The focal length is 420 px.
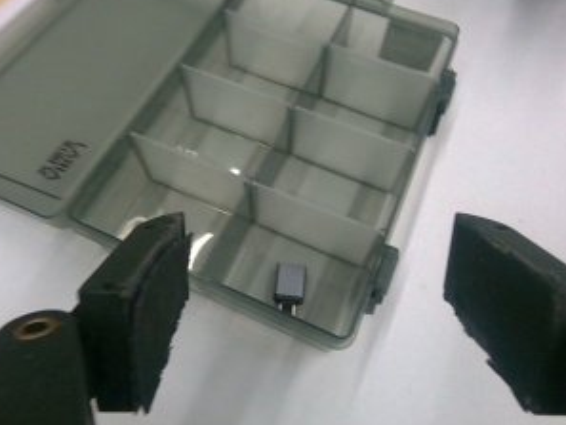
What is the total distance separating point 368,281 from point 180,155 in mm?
103

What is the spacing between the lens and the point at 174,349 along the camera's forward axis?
0.639ft

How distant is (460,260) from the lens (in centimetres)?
9.5

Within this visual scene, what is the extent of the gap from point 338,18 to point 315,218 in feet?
0.47

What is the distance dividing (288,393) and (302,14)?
22.3cm

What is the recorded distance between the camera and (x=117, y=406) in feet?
0.23

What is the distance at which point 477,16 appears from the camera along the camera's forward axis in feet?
1.02

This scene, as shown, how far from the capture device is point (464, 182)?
0.24 meters

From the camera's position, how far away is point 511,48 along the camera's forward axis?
0.30m

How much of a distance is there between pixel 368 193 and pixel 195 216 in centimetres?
9.7

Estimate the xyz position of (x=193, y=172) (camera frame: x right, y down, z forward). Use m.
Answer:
(-0.044, -0.020, 0.203)

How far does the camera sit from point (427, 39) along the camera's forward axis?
9.69 inches

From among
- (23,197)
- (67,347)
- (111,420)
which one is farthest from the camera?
(23,197)

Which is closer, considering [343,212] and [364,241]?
[364,241]

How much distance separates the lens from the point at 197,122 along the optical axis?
0.25 meters

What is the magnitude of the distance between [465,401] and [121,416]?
0.16 meters

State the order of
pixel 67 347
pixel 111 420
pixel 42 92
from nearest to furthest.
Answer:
1. pixel 67 347
2. pixel 111 420
3. pixel 42 92

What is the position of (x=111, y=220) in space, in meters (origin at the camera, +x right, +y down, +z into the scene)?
(-0.090, 0.004, 0.218)

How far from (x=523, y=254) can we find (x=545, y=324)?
1.4 cm

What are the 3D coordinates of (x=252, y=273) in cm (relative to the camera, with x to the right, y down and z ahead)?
(-1.5, 3.1, 20.9)

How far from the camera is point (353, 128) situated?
0.20 meters

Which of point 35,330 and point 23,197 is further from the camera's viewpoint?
point 23,197
